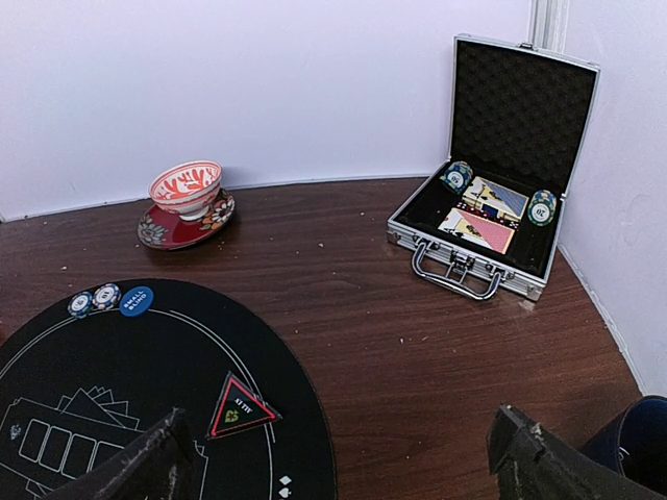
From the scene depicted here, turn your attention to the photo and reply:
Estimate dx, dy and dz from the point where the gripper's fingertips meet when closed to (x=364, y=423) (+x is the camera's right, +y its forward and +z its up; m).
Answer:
(0.020, 0.183, -0.095)

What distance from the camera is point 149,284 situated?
40.8 centimetres

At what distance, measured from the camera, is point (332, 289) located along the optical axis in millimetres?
397

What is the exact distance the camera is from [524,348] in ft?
1.039

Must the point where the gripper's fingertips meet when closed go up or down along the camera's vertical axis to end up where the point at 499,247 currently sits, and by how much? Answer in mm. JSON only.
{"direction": "up", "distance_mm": 54}

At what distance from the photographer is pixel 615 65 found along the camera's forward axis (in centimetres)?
31.2

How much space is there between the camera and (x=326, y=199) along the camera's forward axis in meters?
0.538

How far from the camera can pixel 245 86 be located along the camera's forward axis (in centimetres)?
49.9

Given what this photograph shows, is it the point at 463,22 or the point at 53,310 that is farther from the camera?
the point at 463,22

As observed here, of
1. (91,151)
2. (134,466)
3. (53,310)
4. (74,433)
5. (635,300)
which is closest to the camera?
(134,466)

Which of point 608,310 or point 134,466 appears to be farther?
point 608,310

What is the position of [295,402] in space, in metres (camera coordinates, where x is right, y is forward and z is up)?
(-0.038, 0.290, -0.137)

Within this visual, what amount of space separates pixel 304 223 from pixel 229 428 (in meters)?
0.299

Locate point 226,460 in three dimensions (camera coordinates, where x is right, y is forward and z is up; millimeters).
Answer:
(-93, 247, -178)

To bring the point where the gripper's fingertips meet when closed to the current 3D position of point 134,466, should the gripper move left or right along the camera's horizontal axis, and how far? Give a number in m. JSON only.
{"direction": "left", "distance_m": 0.048}

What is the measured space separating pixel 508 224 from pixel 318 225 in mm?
260

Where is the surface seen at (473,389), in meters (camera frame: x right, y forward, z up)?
(0.124, 0.290, -0.130)

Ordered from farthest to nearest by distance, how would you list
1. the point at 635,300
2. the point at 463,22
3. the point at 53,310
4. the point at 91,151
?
the point at 91,151, the point at 463,22, the point at 53,310, the point at 635,300

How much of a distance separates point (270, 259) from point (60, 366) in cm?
29.9

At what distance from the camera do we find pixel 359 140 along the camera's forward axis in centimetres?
56.8

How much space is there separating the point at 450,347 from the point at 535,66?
0.371 meters

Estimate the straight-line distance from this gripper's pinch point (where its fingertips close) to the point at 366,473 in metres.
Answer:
0.194

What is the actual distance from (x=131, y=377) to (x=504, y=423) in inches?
13.82

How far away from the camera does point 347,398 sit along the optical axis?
29.4 cm

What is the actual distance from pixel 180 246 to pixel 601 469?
1.582ft

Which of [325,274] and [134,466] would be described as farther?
[325,274]

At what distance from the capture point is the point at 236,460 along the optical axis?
24.7 centimetres
